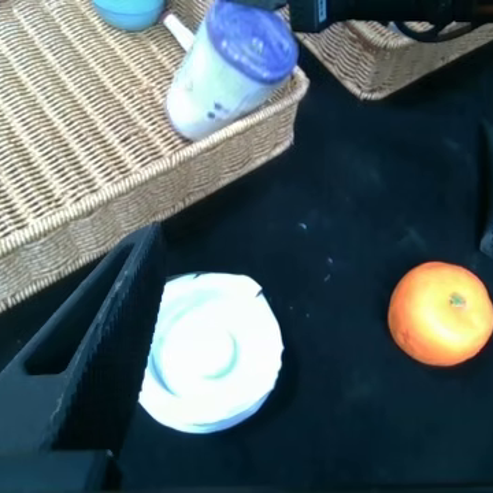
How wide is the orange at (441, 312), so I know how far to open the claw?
7 centimeters
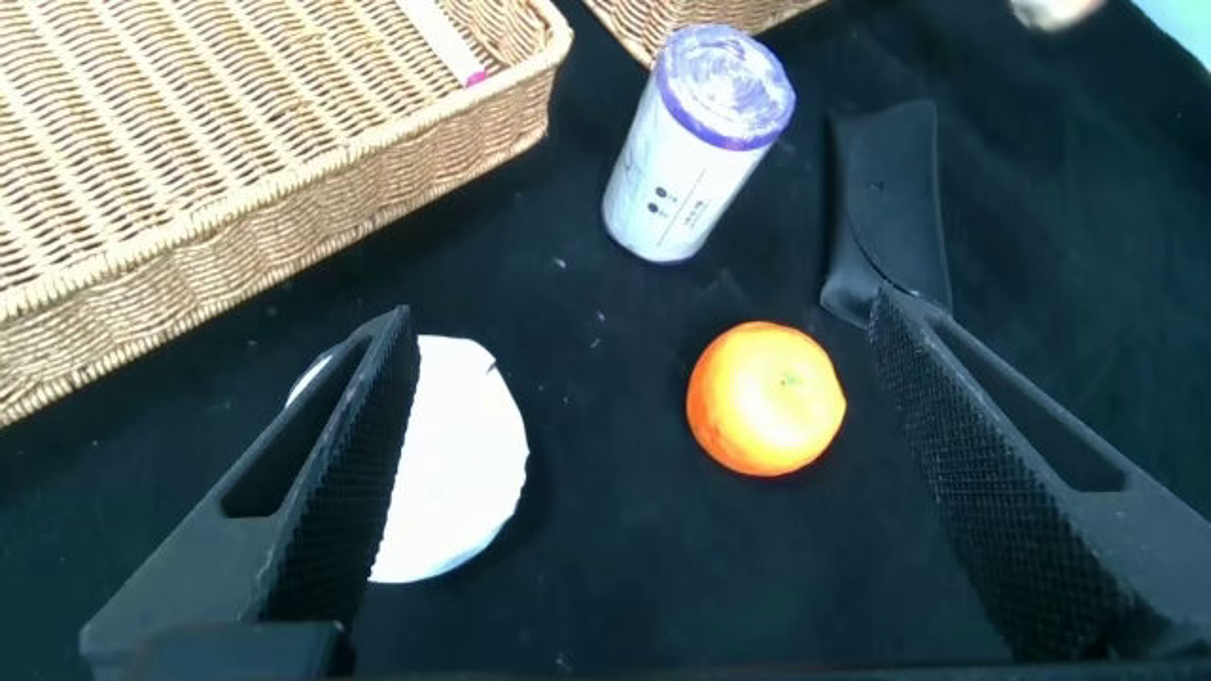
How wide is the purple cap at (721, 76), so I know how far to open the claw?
6 centimeters
